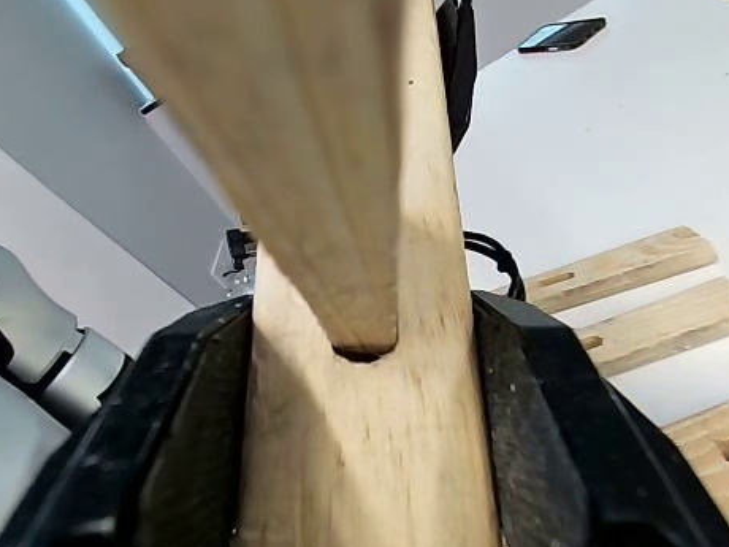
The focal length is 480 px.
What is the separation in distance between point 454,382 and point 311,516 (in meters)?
0.031

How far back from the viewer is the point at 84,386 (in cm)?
33.8

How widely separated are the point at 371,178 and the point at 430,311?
40 mm

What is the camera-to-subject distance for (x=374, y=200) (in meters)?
0.055

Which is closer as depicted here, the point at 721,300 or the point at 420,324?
the point at 420,324

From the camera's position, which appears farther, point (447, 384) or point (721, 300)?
point (721, 300)

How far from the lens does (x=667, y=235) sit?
413 mm

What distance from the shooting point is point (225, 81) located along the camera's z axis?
0.040 meters

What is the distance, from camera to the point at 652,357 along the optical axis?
13.29 inches

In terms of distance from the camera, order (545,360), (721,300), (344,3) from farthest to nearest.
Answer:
1. (721,300)
2. (545,360)
3. (344,3)

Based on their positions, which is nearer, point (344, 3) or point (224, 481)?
point (344, 3)

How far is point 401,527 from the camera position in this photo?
71 mm

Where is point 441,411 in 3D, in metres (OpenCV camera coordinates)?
(0.013, 0.022, 0.078)

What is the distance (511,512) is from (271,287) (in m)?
0.054

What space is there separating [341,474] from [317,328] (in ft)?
0.079

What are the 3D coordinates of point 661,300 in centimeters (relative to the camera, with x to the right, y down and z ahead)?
(22.3, 2.1, 36.8)

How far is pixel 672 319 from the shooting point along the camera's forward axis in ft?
1.152

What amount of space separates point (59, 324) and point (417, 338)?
1.152ft

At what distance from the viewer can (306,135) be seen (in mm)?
45

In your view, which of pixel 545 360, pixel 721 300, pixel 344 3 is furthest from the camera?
pixel 721 300

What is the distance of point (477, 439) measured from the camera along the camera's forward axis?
0.077m

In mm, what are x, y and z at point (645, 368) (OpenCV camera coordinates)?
(194, 66, 334)

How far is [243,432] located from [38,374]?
0.321 m
